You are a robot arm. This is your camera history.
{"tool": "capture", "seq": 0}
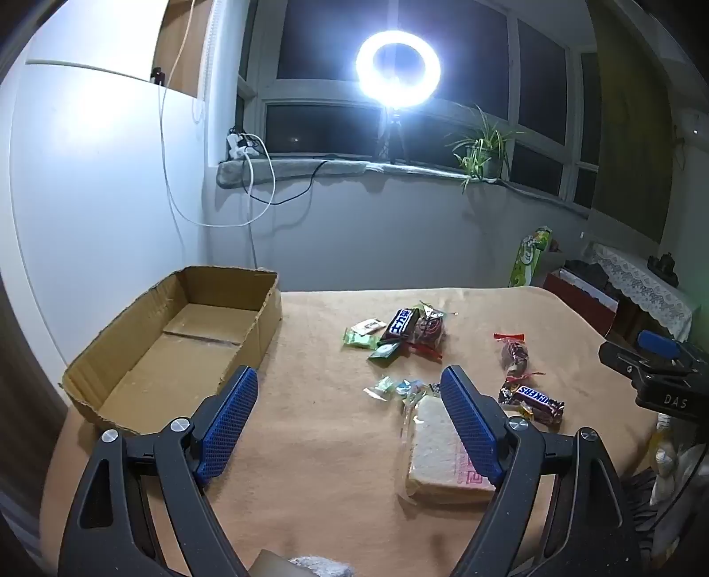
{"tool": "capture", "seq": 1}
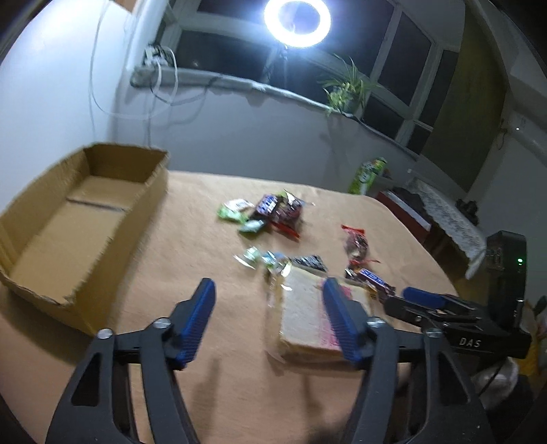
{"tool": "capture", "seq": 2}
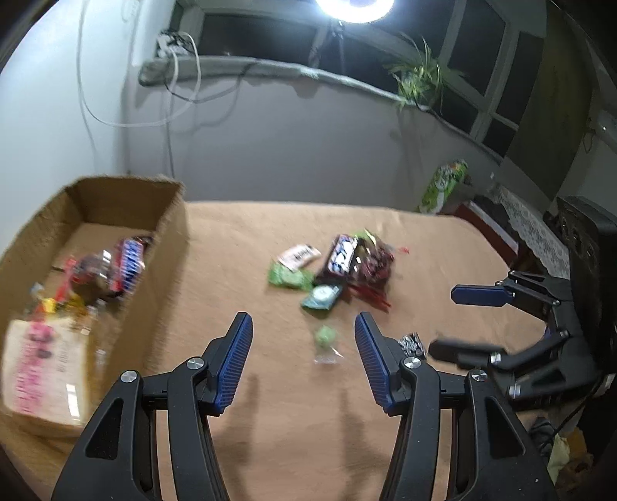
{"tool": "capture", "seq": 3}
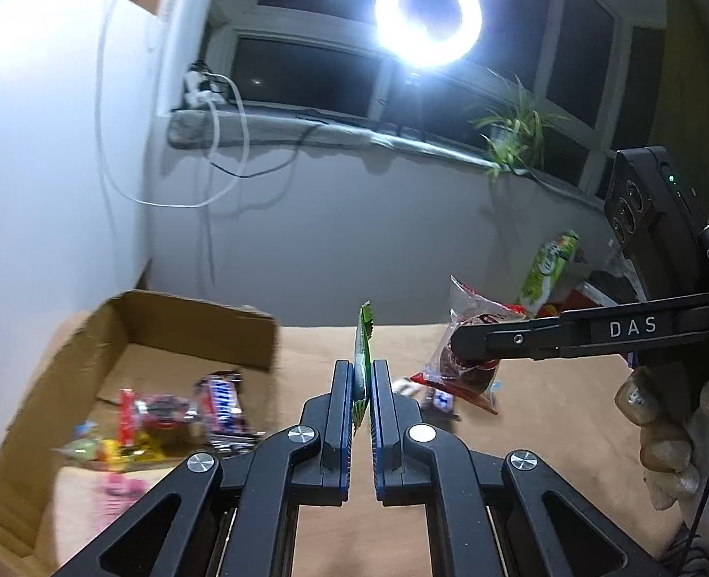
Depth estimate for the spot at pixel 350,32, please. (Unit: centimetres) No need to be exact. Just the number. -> 107
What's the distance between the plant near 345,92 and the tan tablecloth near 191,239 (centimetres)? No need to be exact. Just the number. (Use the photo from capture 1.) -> 80
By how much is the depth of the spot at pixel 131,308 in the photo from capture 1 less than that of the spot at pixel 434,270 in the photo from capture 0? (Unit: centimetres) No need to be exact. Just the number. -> 76
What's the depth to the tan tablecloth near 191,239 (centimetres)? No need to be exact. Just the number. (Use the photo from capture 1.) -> 24
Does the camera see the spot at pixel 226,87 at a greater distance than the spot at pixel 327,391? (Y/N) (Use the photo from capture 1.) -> Y
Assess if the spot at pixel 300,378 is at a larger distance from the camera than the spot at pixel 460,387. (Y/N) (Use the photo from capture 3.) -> Y
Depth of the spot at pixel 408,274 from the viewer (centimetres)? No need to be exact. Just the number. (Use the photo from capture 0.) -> 90
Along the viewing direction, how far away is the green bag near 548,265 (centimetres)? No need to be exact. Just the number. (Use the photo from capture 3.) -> 92
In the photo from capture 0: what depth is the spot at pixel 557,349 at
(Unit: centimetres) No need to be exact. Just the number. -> 33
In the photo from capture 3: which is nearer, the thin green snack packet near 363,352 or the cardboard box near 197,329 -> thin green snack packet
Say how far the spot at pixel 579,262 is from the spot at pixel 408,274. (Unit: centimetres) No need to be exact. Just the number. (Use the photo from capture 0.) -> 86
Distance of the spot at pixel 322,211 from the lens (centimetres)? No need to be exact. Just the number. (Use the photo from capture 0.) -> 76
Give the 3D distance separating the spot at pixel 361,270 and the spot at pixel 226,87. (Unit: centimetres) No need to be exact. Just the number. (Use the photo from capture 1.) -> 68
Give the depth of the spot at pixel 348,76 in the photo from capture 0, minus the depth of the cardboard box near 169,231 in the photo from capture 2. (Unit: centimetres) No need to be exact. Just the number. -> 97
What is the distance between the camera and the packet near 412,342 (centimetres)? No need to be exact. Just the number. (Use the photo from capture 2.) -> 19
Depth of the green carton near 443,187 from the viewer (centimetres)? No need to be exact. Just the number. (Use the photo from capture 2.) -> 82
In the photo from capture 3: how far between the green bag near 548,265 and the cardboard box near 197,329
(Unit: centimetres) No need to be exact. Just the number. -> 100
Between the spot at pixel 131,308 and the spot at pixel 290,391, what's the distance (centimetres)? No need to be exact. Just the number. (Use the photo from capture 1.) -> 16
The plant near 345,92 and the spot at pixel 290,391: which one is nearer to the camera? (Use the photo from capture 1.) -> spot at pixel 290,391
